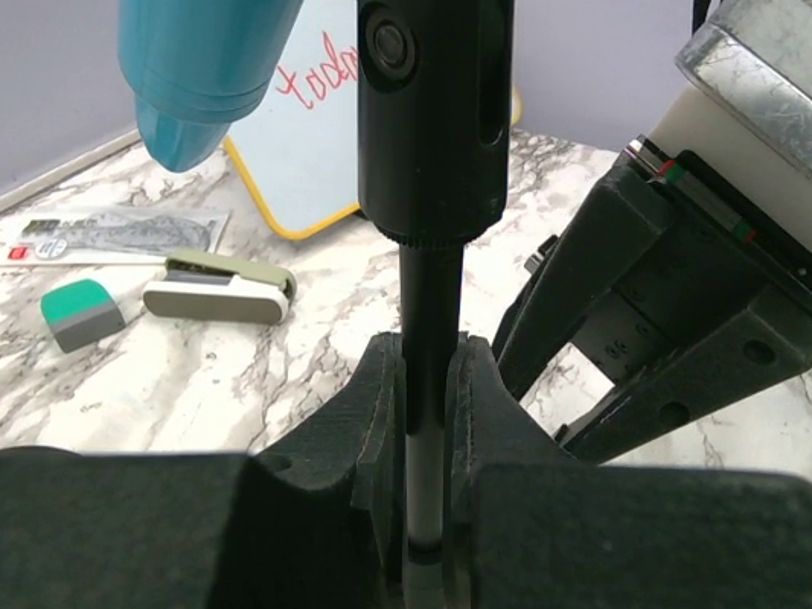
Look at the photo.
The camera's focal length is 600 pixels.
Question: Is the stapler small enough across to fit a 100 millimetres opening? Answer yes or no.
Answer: Yes.

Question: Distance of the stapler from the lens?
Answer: 437 millimetres.

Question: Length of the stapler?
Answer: 101 millimetres.

